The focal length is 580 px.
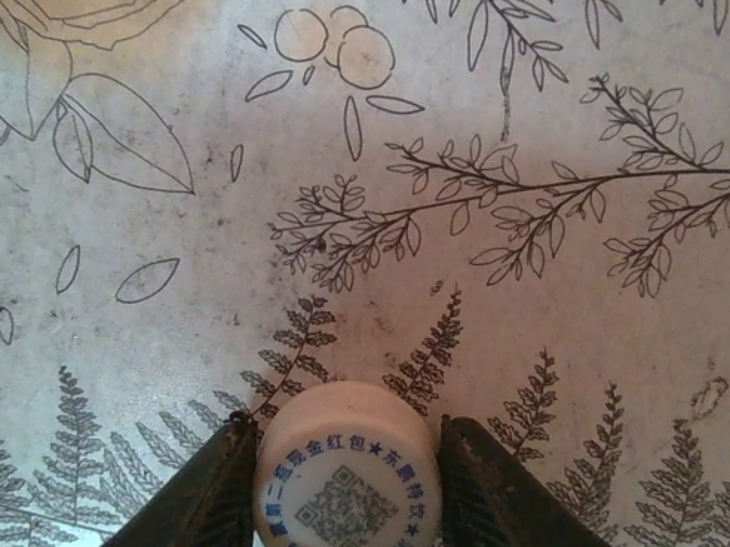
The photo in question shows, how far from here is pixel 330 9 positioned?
86 mm

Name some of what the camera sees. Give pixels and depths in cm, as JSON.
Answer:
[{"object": "floral counter", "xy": [527, 74], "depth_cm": 8.8}, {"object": "bottle cap", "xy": [344, 501], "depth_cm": 8.8}]

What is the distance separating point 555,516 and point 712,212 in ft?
0.19

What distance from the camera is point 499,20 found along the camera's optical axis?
0.09 metres

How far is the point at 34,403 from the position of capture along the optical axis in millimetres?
97

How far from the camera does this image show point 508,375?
0.10 m

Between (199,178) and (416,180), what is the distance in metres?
0.03

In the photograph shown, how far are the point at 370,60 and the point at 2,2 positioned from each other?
58 millimetres

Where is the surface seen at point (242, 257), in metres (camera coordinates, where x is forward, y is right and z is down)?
(0.093, -0.020, -0.003)

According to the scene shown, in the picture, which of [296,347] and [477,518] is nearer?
[477,518]

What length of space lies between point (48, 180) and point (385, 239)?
2.17 inches

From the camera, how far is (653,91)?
0.09m

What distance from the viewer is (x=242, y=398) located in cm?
9.7

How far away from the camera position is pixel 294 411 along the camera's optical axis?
0.09 meters

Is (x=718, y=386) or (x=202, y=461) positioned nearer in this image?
(x=202, y=461)

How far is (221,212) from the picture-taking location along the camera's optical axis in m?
0.09

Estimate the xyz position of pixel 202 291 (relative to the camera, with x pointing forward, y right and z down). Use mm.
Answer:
(94, -27, 3)
